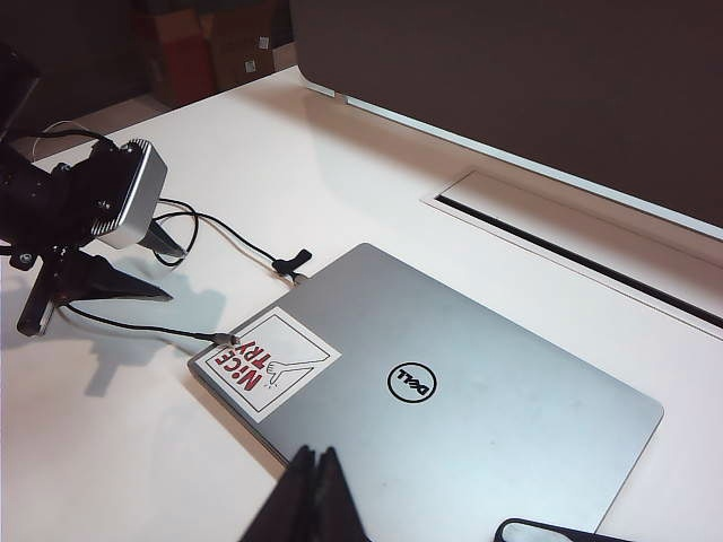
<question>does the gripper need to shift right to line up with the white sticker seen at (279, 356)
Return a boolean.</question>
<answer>false</answer>
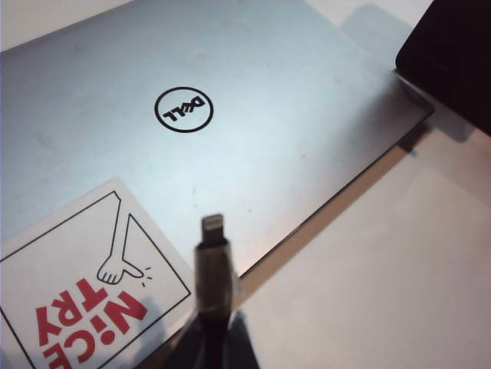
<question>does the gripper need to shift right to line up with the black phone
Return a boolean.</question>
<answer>true</answer>
